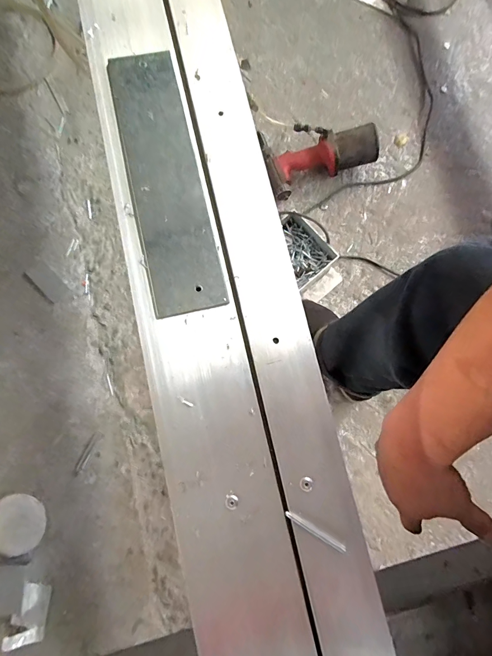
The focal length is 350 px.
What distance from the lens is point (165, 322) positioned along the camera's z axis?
11.03 inches

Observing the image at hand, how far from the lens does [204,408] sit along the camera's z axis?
27.2cm

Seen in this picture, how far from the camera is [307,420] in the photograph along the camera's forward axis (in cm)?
27.6

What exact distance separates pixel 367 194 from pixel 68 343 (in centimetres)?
83.5

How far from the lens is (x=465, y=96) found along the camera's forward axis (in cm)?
100.9

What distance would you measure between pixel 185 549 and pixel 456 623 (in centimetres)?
30.2

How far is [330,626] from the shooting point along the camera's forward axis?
251mm

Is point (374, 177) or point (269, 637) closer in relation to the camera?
point (269, 637)

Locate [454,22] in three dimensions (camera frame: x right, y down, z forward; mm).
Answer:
(609, -893, 1011)

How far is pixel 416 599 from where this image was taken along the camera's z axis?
35.8 cm

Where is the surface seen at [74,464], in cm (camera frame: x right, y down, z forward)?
(-38.0, 30.1, 76.4)

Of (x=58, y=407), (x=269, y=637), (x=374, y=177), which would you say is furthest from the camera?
(x=374, y=177)

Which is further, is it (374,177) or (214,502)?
(374,177)

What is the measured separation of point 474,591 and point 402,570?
0.254ft

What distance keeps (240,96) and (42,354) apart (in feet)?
2.44

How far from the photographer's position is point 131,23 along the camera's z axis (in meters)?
0.34

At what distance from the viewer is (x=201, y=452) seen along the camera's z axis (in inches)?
10.51

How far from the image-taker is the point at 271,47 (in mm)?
1022

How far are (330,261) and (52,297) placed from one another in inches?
26.22

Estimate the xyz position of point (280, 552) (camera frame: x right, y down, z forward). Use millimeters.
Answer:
(25, 166, 256)

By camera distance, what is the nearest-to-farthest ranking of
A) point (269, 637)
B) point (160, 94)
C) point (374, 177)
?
point (269, 637)
point (160, 94)
point (374, 177)

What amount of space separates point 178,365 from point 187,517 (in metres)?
0.12

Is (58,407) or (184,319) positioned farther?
(58,407)
